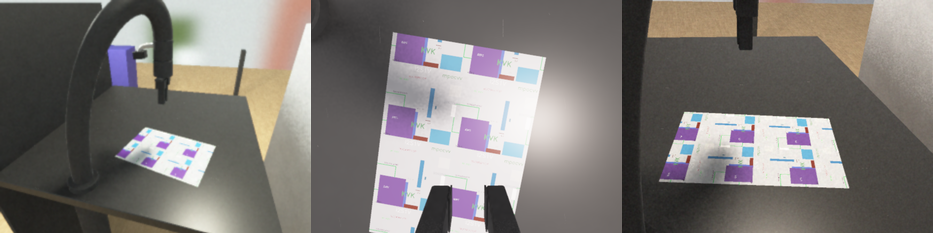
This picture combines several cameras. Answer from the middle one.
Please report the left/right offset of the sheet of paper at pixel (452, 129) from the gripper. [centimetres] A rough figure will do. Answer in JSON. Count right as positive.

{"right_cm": -2}

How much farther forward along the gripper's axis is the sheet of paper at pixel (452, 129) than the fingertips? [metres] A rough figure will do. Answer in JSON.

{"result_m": 0.18}

